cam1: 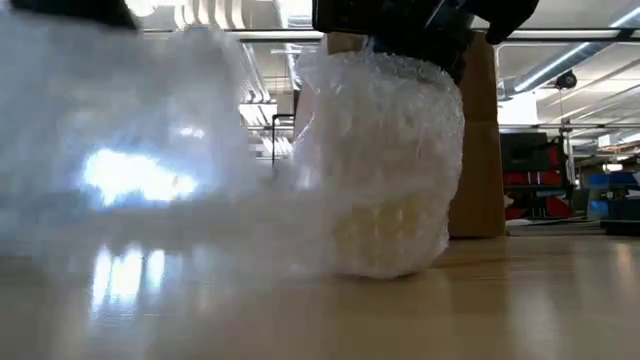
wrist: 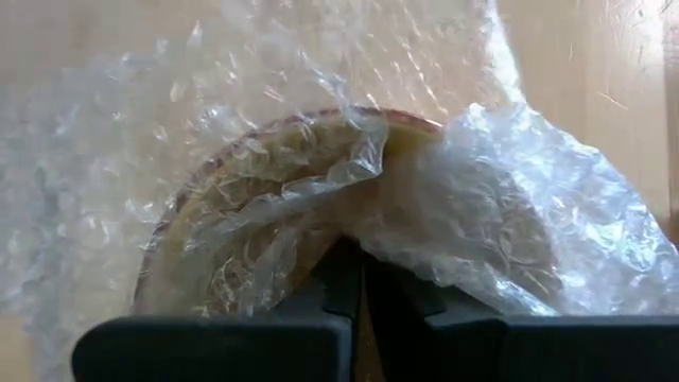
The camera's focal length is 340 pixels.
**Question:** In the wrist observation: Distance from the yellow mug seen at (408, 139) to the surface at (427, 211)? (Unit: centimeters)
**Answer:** 2.0 cm

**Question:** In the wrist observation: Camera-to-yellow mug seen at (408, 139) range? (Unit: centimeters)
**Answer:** The depth is 9.2 cm.

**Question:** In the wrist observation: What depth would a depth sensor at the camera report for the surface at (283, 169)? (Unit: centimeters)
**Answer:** It's roughly 10.1 cm from the lens.

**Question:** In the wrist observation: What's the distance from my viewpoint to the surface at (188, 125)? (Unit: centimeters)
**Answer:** Looks like 14.5 cm.

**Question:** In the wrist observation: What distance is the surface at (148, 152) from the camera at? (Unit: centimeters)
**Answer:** It's 14.4 cm away.

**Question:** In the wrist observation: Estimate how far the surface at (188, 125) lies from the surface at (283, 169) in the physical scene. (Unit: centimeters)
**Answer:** roughly 6.8 cm

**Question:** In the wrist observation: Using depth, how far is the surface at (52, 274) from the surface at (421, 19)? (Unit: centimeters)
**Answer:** ~19.4 cm

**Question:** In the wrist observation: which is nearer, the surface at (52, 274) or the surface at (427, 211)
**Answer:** I'd say the surface at (427, 211).

